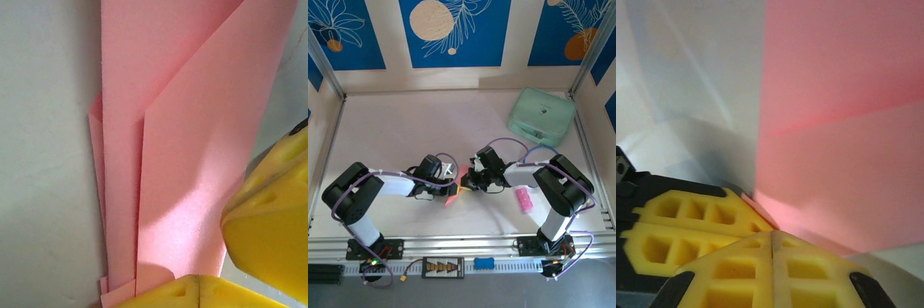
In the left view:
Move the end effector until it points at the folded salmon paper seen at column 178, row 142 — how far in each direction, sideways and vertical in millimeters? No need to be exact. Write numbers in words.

Left: six millimetres and up: forty-one millimetres.

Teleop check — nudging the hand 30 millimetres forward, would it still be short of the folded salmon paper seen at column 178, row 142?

No.

